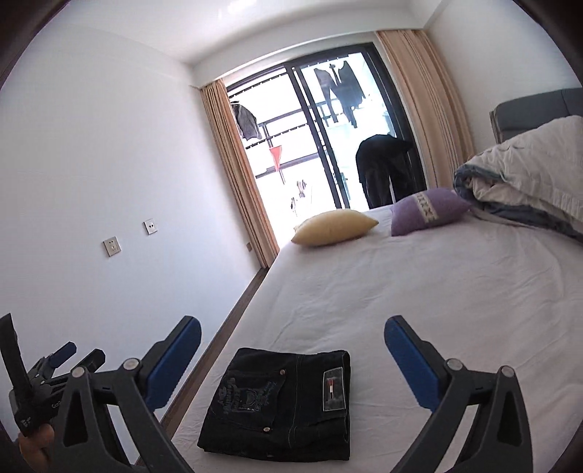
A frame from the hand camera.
Q: Using depth, how far is the yellow pillow at 333,226 from the folded black pants at 284,404? A rough figure will do. Tell me briefly.
A: roughly 33 inches
Q: Which object lies further away from the lens, the bed at 455,291 or the point at 240,430? Answer in a sentence.
A: I'd go with the bed at 455,291.
Q: how far is it the bed at 455,291 to the purple pillow at 428,210
A rough figure will do. Tell me briefly.
A: About 21 inches apart.
Q: Distance of the purple pillow at 428,210 from camera < 20 inches?
A: No.
Q: Compare the depth of the point at 283,366 and the yellow pillow at 333,226. Which is farther? Answer in a sentence.
A: The yellow pillow at 333,226 is further away.
Q: Distance of the folded black pants at 284,404 from the lens? A rough figure will do. Tell me briefly.
A: Approximately 12 inches.
Q: Do you think the point at 263,342 or the point at 213,138 is closer to the camera? Answer in a sentence.
A: The nearer one is the point at 263,342.
Q: How far off is the point at 455,303 from whoever took this picture? A rough figure will do. Tell me briefly.
A: Maybe 16 inches.
